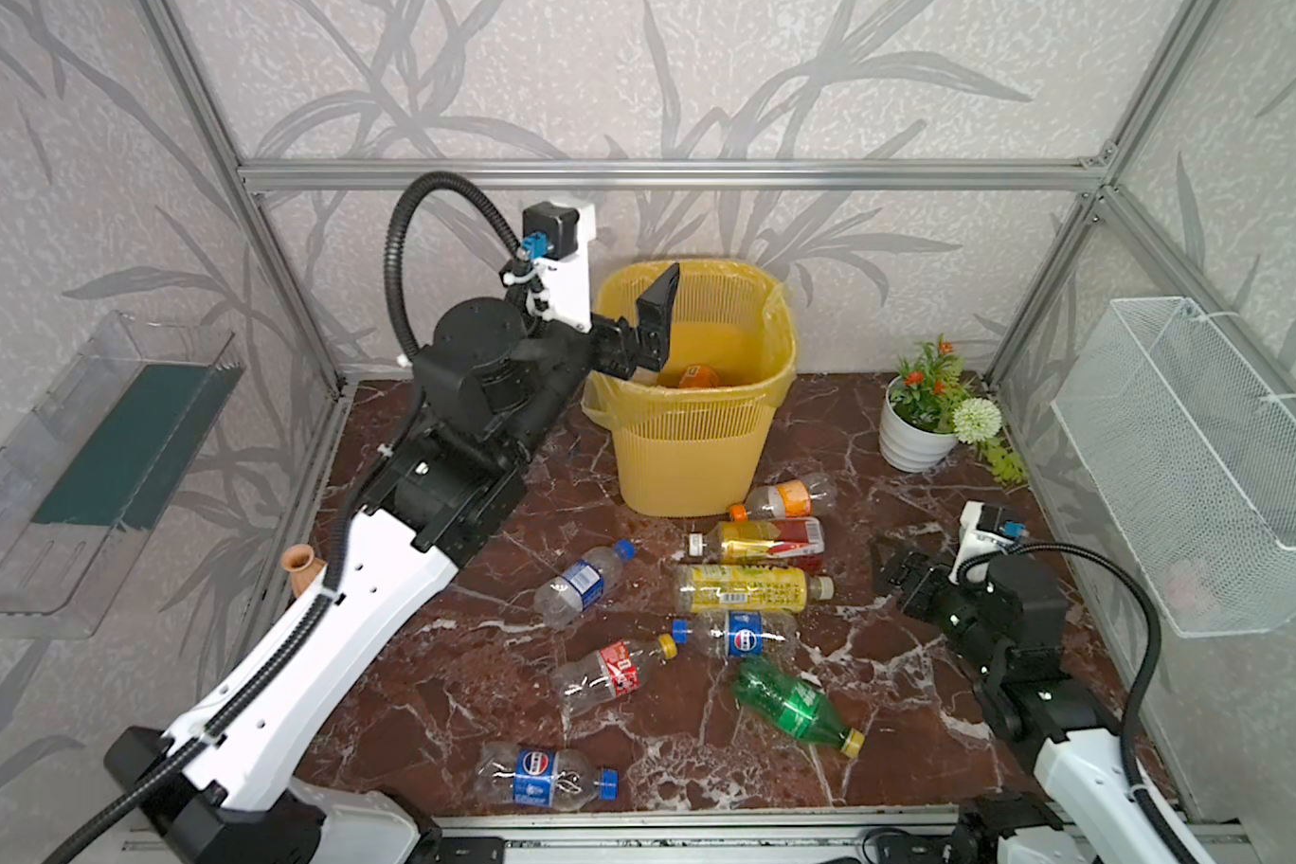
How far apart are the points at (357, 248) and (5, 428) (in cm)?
54.1
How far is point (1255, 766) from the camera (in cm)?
76.4
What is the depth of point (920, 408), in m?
1.043
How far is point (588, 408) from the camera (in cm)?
91.6
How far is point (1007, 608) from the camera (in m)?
0.617
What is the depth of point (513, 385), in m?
0.445
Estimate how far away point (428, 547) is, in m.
0.441
